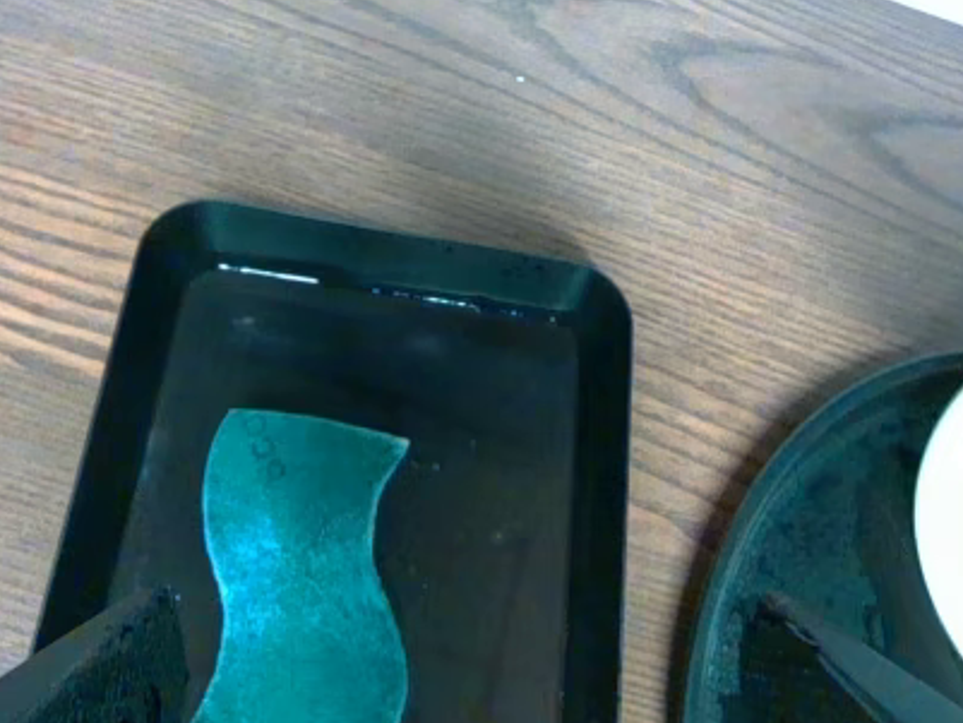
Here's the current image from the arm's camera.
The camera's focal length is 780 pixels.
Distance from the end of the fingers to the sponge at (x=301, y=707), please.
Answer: Around 18.1 cm.
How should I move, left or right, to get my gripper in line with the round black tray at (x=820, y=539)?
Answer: Right.
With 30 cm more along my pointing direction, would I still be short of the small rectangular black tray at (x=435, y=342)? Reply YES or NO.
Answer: NO.
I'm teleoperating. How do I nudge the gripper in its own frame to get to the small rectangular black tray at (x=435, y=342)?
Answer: Left: 1.2 cm / down: 6.7 cm / forward: 22.8 cm.
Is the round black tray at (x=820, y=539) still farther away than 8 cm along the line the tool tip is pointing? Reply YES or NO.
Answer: YES.
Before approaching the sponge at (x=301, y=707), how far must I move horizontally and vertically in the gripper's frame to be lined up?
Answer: Left: 5.2 cm / down: 13.9 cm.
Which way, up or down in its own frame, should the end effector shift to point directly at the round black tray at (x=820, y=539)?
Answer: Down.
